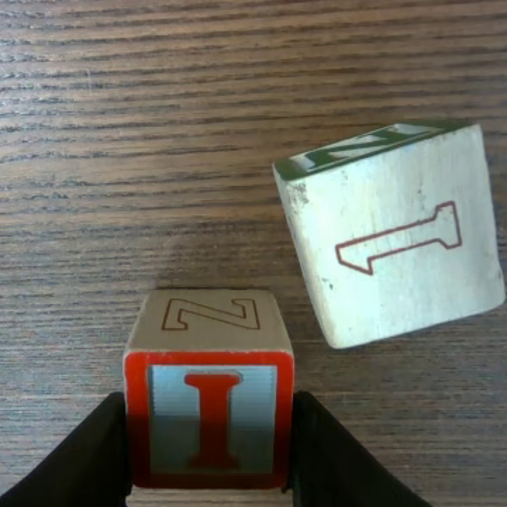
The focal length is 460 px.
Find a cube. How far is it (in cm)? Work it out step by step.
Position in the image: (386, 192)
Endpoints: (299, 255), (492, 203)
Apparent span = √((492 − 299)² + (255 − 203)²) = 200 px
Actual span ≈ 3.0 cm
Distance = focal length × actual span ÷ apparent span = 460 × 3.0 ÷ 200 = 6.9 cm
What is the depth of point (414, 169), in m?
0.067
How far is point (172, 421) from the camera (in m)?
0.083
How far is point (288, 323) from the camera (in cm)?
10.9
